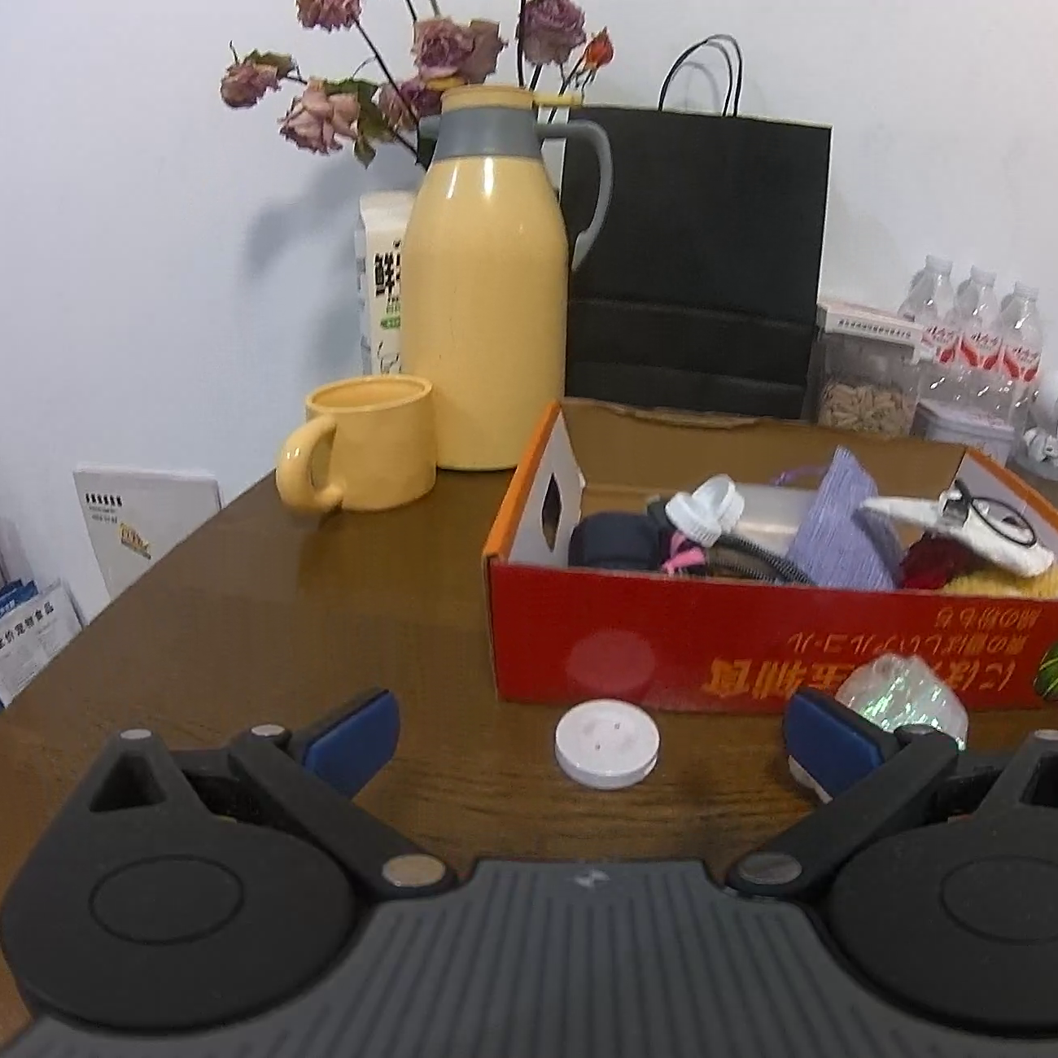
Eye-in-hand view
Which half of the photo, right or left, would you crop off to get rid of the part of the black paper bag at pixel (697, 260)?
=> Right.
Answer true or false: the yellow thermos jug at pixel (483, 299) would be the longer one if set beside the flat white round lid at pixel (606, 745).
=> True.
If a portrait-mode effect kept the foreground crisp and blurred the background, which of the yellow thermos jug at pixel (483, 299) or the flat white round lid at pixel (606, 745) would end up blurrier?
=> The yellow thermos jug.
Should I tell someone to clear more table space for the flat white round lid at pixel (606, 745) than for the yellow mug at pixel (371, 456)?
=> No.
